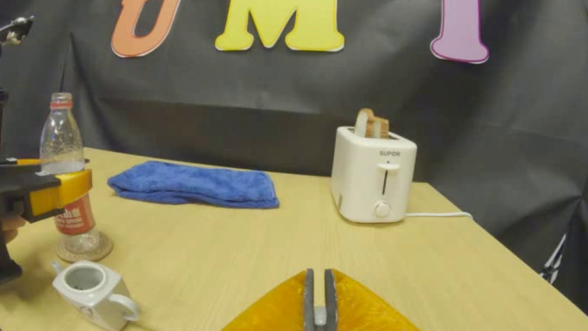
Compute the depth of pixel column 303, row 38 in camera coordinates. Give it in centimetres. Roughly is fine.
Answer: about 63 cm
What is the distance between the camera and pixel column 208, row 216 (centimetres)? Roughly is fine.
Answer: about 47 cm
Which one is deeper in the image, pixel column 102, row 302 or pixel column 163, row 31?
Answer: pixel column 163, row 31
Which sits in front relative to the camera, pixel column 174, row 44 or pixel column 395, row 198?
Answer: pixel column 395, row 198
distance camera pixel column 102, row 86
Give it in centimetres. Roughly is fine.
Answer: about 77 cm
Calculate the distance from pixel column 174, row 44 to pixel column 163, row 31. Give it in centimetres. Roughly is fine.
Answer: about 8 cm
